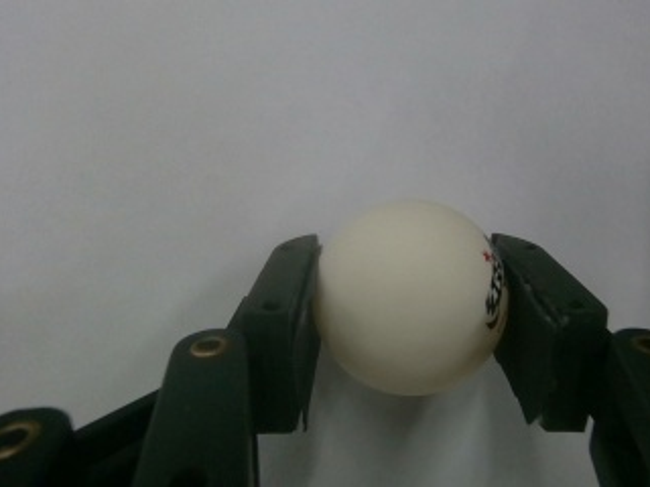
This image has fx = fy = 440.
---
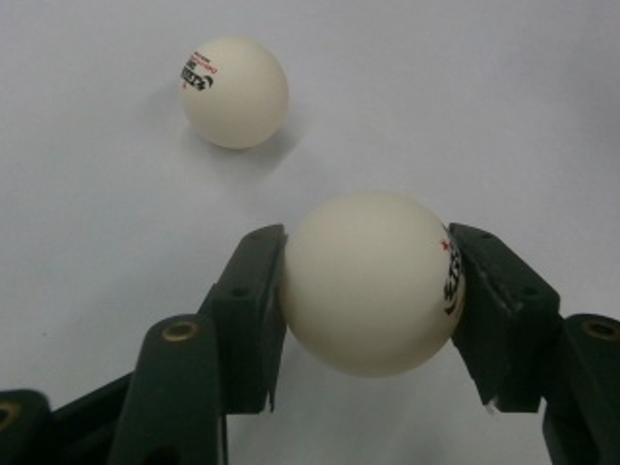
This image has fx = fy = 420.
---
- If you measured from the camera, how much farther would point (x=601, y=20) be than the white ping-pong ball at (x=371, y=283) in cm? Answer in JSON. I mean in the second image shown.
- {"value_cm": 21.1}
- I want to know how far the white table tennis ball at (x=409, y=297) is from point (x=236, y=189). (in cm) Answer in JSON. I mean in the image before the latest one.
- {"value_cm": 8.2}
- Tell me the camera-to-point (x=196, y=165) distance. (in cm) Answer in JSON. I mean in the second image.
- {"value_cm": 16.5}
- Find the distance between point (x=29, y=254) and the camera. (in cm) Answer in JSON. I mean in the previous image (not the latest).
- {"value_cm": 11.6}
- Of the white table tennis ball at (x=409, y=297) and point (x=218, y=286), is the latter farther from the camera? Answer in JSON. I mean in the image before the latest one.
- {"value": true}
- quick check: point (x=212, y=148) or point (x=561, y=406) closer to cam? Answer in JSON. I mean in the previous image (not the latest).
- {"value": "point (x=561, y=406)"}
